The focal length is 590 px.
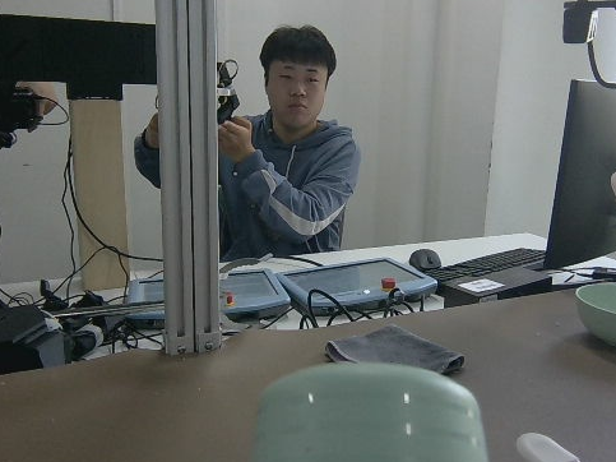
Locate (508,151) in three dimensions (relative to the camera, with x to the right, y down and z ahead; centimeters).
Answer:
(81.8, -32.6, 240.6)

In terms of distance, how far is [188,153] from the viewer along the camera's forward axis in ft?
2.191

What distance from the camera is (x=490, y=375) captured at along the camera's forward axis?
68.6 centimetres

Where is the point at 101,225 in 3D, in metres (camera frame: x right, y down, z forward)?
(-0.426, -0.012, 1.234)

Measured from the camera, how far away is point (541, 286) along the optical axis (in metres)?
1.162

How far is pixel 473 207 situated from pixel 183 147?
1974 millimetres

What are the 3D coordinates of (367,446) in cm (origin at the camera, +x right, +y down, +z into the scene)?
(1.1, 4.1, 11.3)

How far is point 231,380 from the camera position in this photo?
2.167 feet

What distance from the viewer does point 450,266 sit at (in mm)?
1418

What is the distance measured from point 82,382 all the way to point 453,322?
494mm

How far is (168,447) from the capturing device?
539 mm

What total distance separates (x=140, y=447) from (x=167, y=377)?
13.4 cm

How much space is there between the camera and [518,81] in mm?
2356

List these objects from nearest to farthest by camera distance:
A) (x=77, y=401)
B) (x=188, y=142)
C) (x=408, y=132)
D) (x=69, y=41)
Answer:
(x=77, y=401)
(x=188, y=142)
(x=69, y=41)
(x=408, y=132)

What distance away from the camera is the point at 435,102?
2560mm

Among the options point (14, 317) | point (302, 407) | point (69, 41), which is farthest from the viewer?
point (69, 41)

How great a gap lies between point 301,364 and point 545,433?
27.4cm

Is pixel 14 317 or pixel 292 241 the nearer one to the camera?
pixel 14 317

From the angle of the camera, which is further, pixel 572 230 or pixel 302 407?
pixel 572 230

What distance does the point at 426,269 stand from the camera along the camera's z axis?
1409 mm

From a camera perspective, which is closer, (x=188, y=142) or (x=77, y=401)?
(x=77, y=401)

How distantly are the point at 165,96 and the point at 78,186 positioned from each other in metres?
0.638

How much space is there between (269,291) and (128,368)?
501mm
